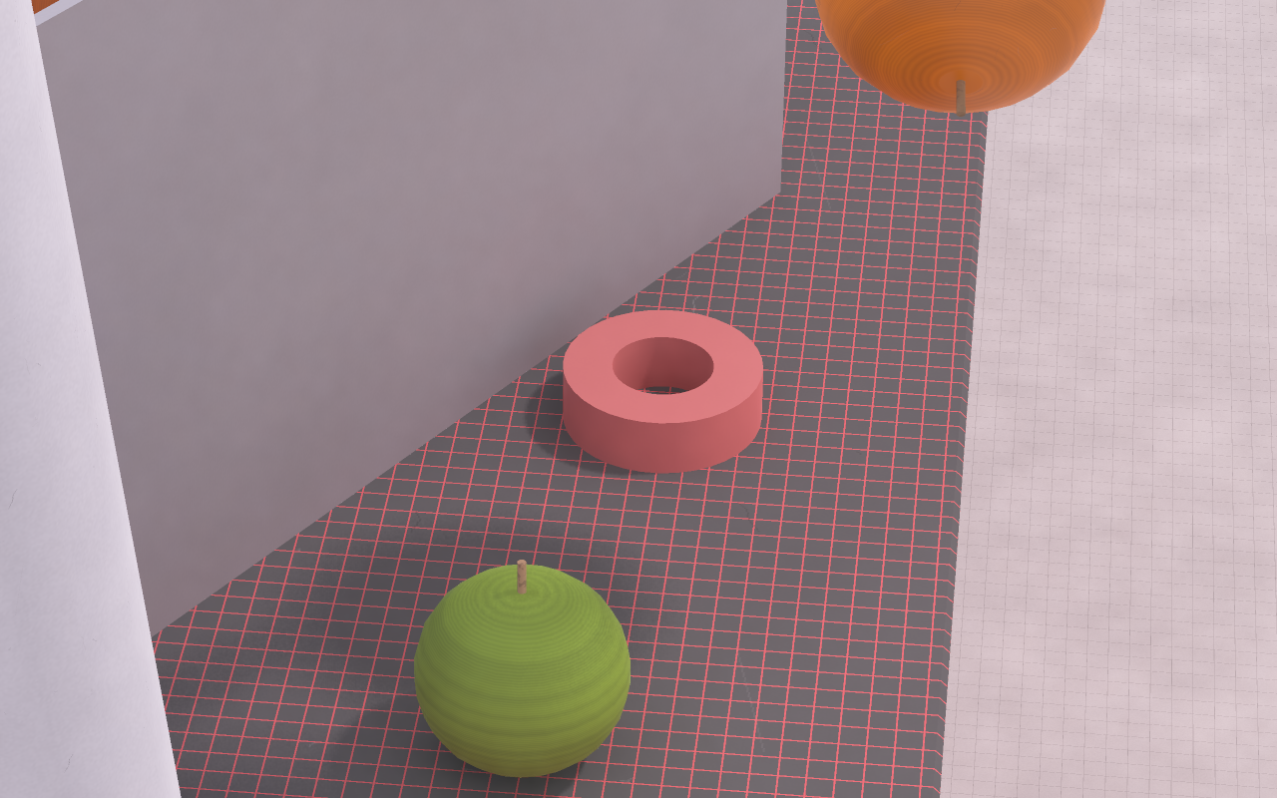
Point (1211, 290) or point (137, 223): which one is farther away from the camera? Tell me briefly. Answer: Looks like point (1211, 290).
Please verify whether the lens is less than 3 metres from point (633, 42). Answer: yes
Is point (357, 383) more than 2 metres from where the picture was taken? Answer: no
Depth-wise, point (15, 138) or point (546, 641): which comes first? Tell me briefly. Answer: Point (15, 138) is closest.
